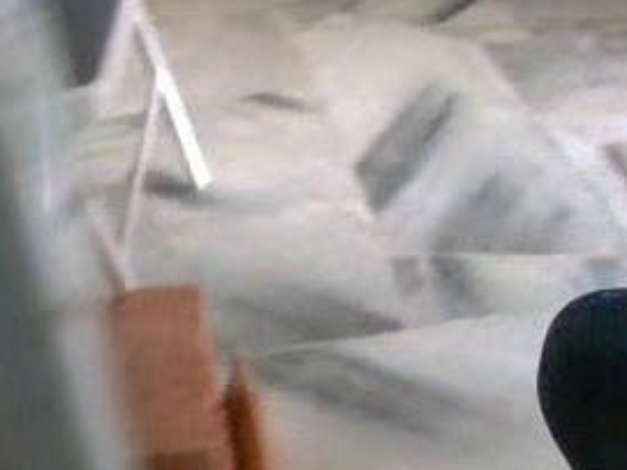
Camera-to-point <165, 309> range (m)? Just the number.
0.88
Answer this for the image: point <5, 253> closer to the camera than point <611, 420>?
no
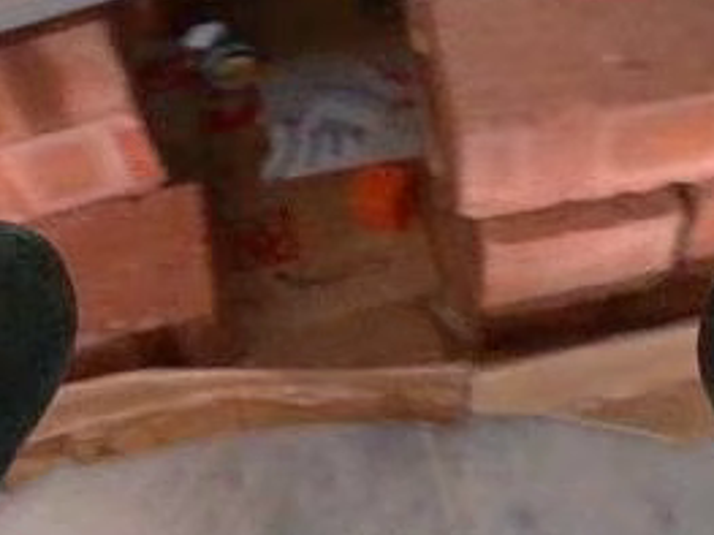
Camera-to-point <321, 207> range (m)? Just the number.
0.66
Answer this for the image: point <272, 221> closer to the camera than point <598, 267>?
no
